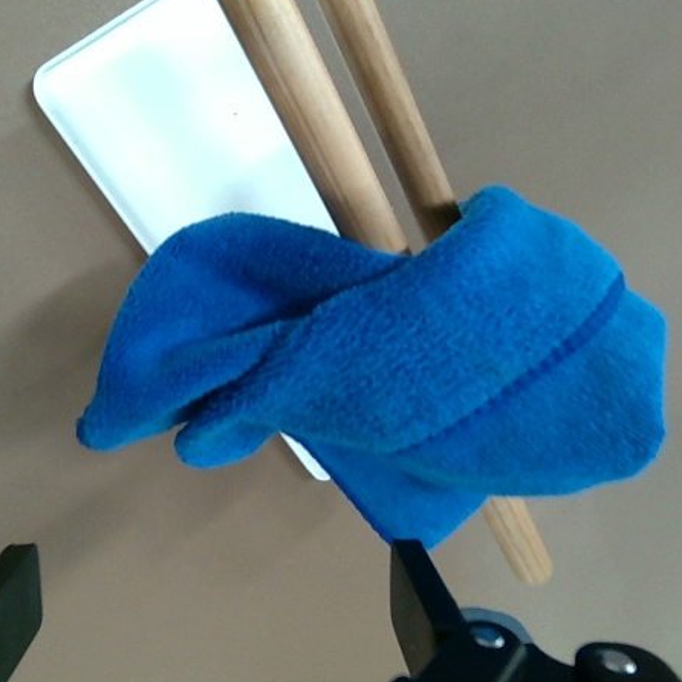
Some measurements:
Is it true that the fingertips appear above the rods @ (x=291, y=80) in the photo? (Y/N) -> N.
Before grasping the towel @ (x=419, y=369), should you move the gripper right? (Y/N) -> Y
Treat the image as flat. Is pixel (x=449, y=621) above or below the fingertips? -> Pixel (x=449, y=621) appears below the fingertips in the image.
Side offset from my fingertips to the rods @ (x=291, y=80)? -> 18 millimetres to the right or so.
